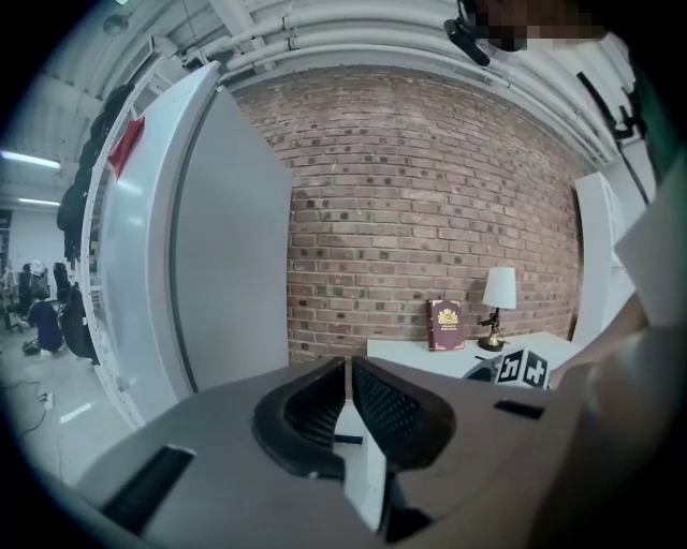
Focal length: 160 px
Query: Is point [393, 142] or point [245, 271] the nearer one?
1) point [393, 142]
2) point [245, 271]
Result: 2
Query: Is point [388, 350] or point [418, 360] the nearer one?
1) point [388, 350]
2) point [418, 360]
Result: 2
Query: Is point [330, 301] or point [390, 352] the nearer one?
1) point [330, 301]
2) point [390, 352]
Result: 2
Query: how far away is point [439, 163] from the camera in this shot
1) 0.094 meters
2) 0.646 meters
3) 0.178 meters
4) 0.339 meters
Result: 2
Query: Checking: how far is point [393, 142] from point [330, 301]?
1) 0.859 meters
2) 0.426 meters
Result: 1
